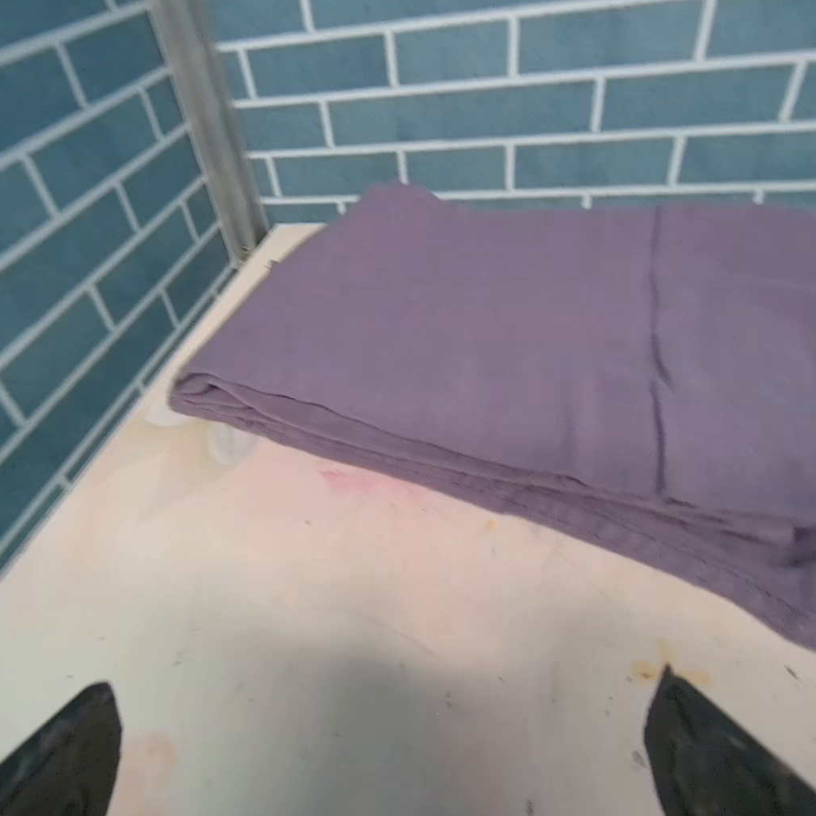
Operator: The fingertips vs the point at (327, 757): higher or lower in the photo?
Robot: In the photo, the fingertips appear higher than the point at (327, 757).
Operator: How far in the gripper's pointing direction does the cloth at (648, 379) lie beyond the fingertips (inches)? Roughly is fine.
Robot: 7in from the fingertips.
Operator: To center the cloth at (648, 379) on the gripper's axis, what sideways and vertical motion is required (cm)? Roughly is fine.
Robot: It's 13cm right and 4cm down in the gripper's frame.
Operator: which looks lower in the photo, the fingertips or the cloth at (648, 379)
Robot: In the photo, the fingertips appear lower than the cloth at (648, 379).
